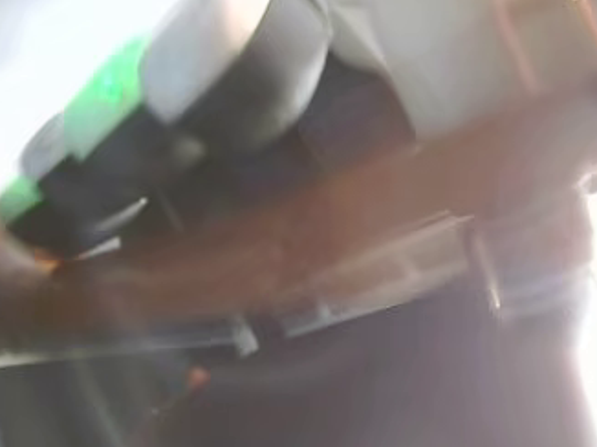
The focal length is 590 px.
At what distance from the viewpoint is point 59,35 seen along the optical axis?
0.140m

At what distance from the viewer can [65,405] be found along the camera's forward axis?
62.5 centimetres

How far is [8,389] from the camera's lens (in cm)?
59.0

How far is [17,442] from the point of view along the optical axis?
58.4cm
